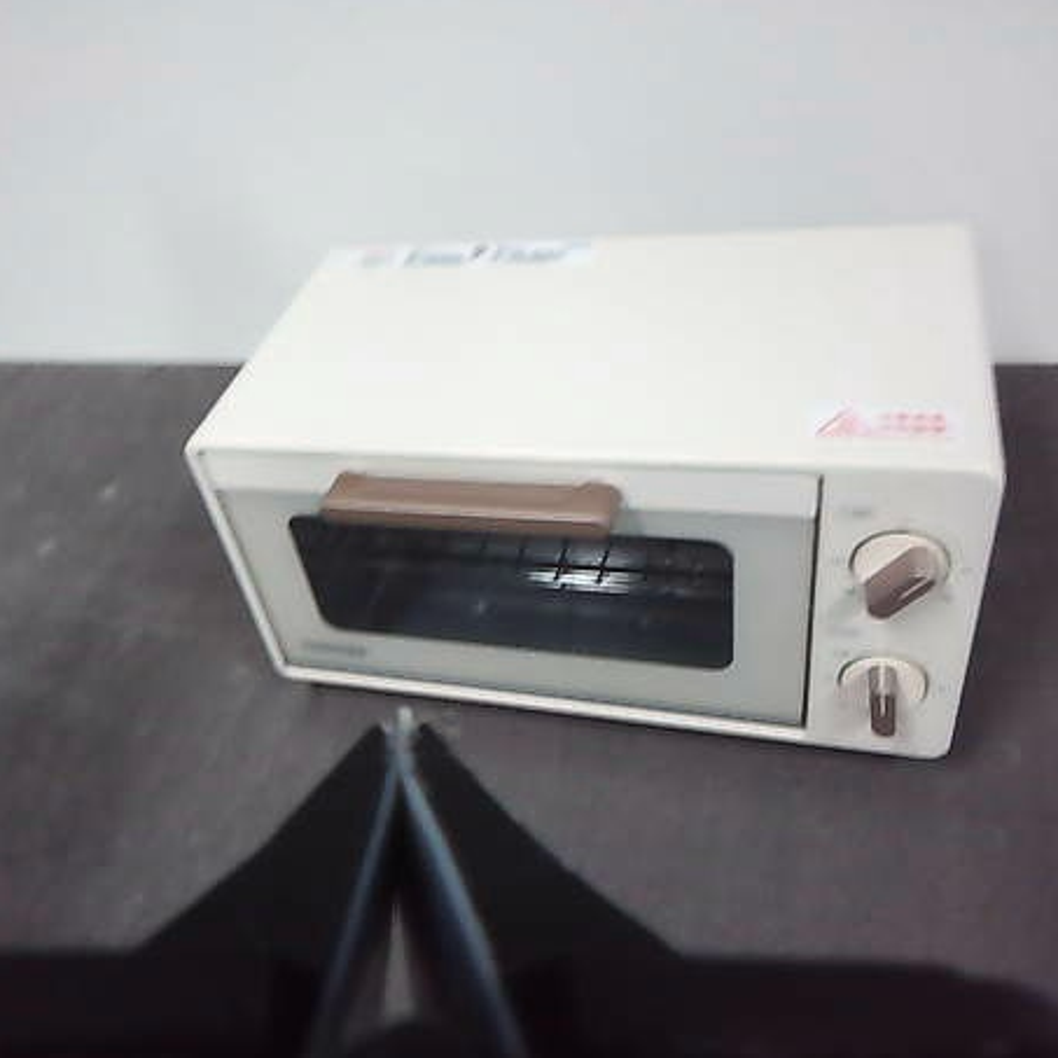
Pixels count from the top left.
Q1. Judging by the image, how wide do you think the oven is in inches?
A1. Approx. 13.9 inches

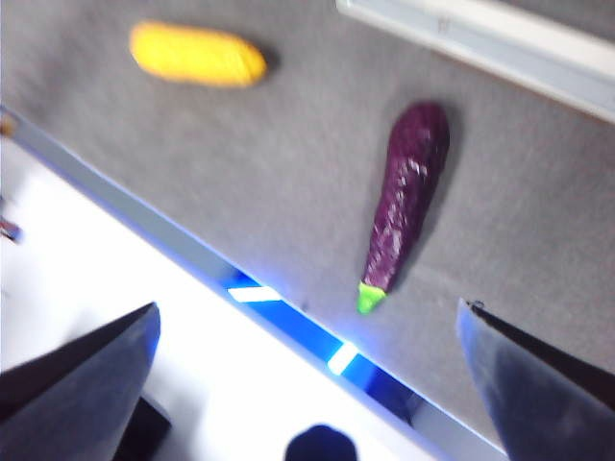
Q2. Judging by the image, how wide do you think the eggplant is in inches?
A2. Approx. 1.4 inches

